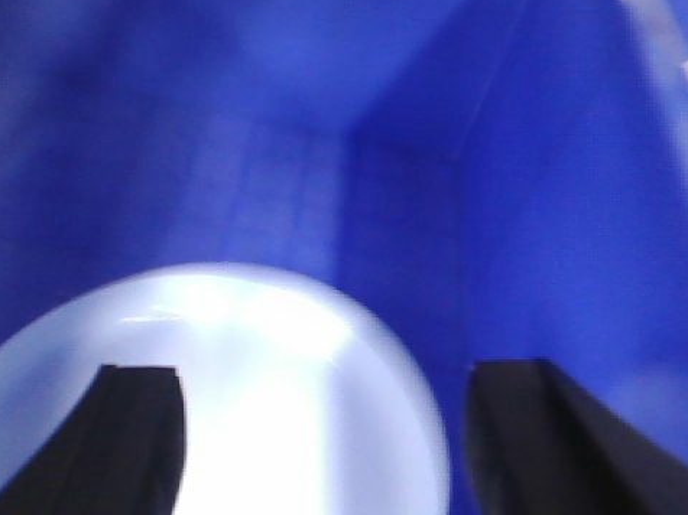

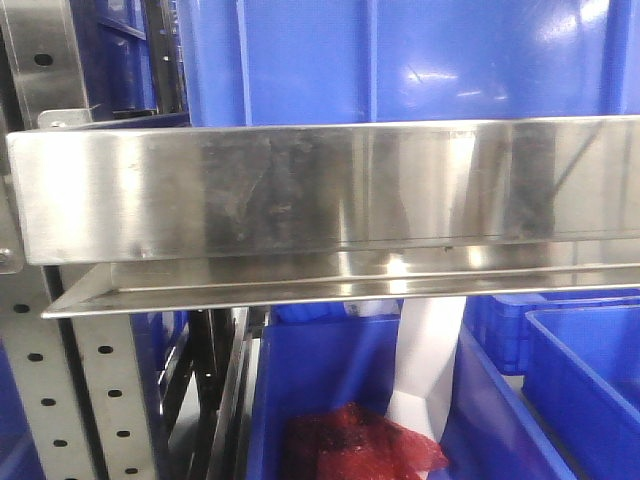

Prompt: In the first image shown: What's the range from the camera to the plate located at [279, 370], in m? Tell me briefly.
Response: Measured from the camera, the plate located at [279, 370] is 0.324 m away.

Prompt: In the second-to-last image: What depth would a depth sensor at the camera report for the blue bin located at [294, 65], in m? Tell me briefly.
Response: In camera coordinates, the blue bin located at [294, 65] has a depth of 0.405 m.

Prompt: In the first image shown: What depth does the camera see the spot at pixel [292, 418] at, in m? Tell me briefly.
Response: In camera coordinates, the spot at pixel [292, 418] has a depth of 0.312 m.

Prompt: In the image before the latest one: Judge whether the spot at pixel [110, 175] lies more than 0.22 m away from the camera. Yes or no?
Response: Yes.

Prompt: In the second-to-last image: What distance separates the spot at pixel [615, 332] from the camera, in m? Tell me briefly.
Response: From where the picture was taken, the spot at pixel [615, 332] is about 0.234 m away.

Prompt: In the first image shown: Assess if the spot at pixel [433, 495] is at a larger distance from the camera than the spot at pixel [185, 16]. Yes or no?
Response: No.

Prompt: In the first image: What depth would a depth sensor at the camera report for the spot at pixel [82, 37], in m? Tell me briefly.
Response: The spot at pixel [82, 37] has a depth from the camera of 0.408 m.

